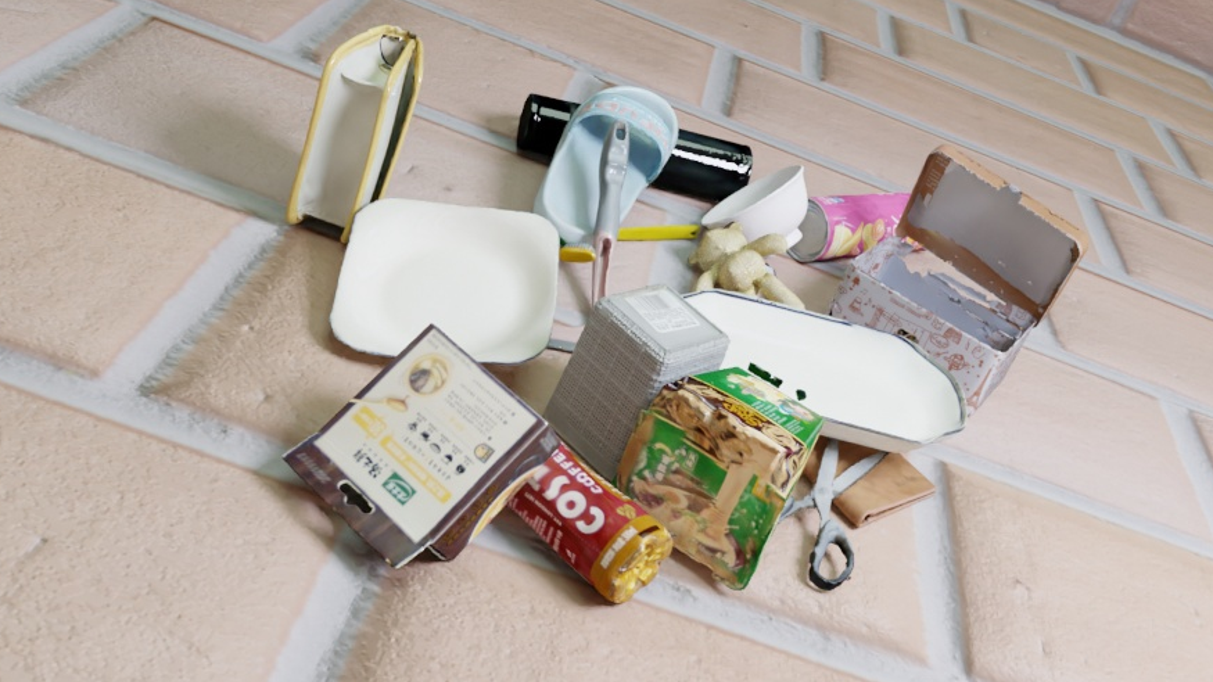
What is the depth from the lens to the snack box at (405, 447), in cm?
80.3
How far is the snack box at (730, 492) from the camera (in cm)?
89.3
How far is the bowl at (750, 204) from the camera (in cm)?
129.9
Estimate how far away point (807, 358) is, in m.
1.032
